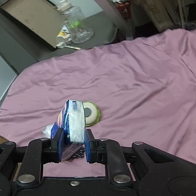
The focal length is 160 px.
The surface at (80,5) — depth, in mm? 975
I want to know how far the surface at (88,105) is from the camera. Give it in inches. 16.0
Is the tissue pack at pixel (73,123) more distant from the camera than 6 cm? Yes
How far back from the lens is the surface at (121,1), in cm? 76.2
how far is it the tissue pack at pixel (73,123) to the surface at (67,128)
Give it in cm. 0.7
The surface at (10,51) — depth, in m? 1.477
